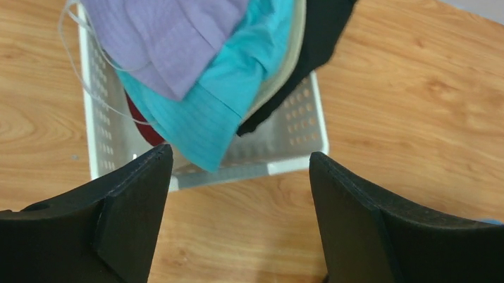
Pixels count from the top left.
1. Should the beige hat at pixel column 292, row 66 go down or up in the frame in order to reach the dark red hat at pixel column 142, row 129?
down
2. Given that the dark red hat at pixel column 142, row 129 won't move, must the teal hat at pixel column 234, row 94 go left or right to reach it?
left
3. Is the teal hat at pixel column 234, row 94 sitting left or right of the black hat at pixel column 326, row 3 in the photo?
left
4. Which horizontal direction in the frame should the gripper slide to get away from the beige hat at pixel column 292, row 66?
left
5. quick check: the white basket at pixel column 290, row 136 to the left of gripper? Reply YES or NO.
NO
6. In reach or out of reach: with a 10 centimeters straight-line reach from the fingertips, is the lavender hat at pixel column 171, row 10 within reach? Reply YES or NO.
NO
